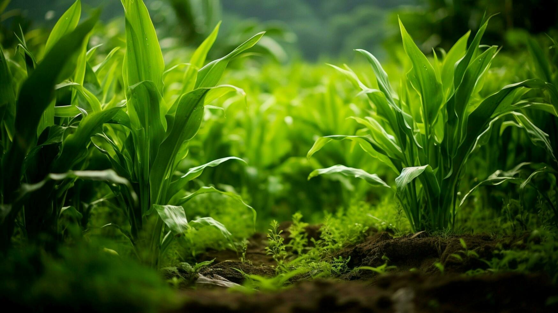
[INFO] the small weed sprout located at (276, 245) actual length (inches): 5.2
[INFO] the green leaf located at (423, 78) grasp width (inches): 2.4
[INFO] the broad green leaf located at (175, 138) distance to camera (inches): 41.8
